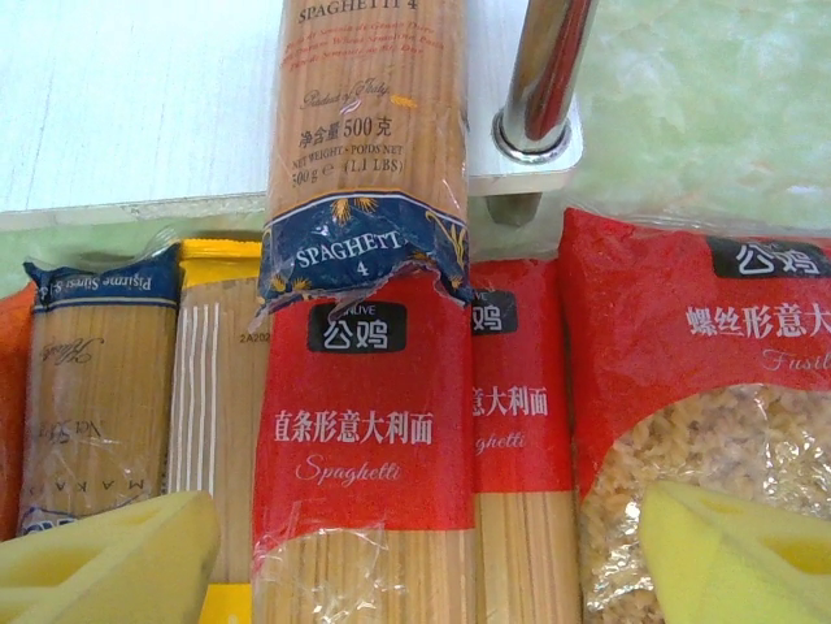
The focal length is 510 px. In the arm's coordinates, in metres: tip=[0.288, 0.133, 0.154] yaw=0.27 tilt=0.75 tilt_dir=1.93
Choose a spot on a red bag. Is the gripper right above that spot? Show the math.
Red bag: at (703, 390)
Spot straight below the gripper: (451, 493)
Error right in the image ≈ 0.098 m
Error up in the image ≈ 0.035 m
Image right, in the arm's axes = (cos(yaw), sin(yaw)) = (cos(0.27), sin(0.27)) = (0.964, 0.267)
Image up, in the arm's axes = (-sin(yaw), cos(yaw)) = (-0.267, 0.964)
Move = error right * image right + error up * image up = 0.098 * (0.964, 0.267) + 0.035 * (-0.267, 0.964) = (0.085, 0.060) m
Target = tip + move = (0.288, 0.133) + (0.085, 0.060) = (0.373, 0.193) m
Length of the move = sqrt(0.085^2 + 0.060^2) = 0.104 m
Lined up (within 0.02 m)? 0.104 >= 0.02, so no
